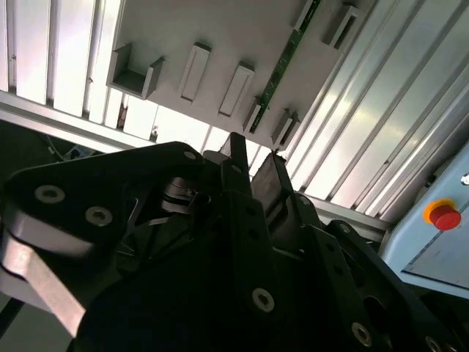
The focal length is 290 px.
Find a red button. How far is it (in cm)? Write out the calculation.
Position in the image: (445, 218)
Endpoints: (439, 206), (451, 229)
Size in pixels = sqrt((451 - 439)^2 + (229 - 206)^2) = 26 px
Physical size ≈ 2.9 cm
Depth = focal length * physical size / size in pixels = 290 * 2.9 / 26 = 32.3 cm
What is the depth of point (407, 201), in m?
0.383
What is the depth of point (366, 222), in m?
0.405
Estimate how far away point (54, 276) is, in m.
0.062
